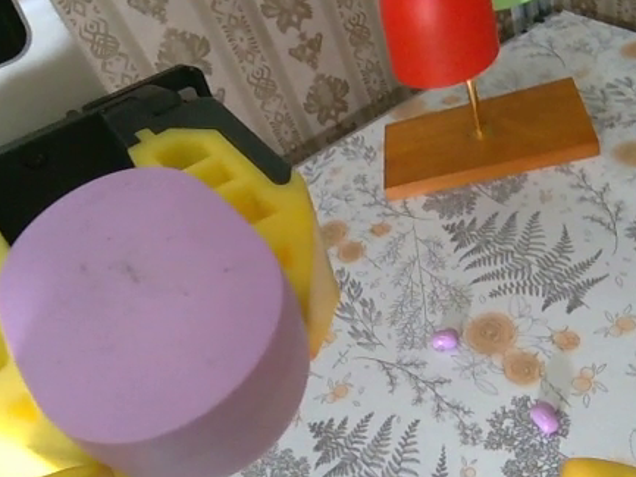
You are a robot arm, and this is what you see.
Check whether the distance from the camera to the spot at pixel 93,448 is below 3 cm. no
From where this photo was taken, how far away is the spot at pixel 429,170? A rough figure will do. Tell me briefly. 60 cm.
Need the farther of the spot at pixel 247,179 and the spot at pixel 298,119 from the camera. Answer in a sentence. My answer is the spot at pixel 298,119.
